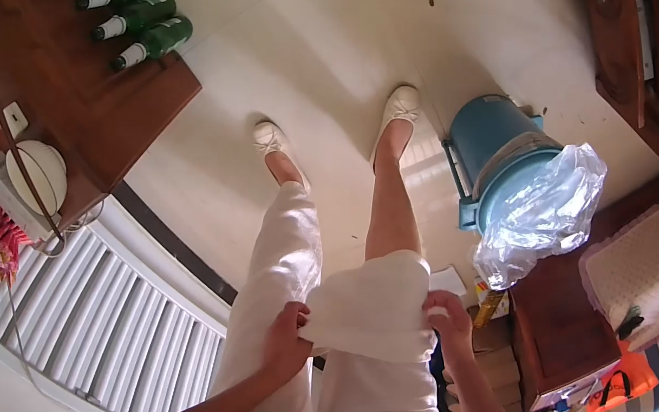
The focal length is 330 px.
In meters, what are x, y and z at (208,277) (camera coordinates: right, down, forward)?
(-0.467, 0.287, 1.224)

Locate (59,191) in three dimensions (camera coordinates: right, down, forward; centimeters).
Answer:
(-39.5, -0.7, 37.0)

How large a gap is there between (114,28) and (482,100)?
0.842 metres

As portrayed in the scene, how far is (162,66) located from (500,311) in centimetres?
142.3

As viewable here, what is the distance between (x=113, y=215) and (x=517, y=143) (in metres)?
1.094

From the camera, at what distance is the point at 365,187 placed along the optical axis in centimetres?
95.0

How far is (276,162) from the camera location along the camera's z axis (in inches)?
33.10

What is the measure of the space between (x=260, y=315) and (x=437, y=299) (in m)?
0.314

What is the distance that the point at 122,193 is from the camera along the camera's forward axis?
3.076ft

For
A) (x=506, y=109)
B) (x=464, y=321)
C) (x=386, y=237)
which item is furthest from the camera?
(x=506, y=109)

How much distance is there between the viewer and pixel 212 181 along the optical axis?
1.127 meters

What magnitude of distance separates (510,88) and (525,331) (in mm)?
736

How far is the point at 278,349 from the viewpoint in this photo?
0.446 meters

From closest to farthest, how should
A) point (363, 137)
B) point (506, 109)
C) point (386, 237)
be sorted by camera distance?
1. point (386, 237)
2. point (506, 109)
3. point (363, 137)

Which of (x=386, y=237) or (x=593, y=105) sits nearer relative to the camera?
(x=386, y=237)

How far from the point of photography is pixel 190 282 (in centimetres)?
110.6

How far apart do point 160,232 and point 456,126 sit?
100.6 cm

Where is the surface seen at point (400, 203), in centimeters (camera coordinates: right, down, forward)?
(14.4, -0.4, 67.3)

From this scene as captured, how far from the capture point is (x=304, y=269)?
0.726 meters

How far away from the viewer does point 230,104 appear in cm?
81.4

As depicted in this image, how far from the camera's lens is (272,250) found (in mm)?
695

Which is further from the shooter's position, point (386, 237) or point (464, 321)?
point (386, 237)

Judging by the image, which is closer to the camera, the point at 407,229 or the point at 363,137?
the point at 407,229
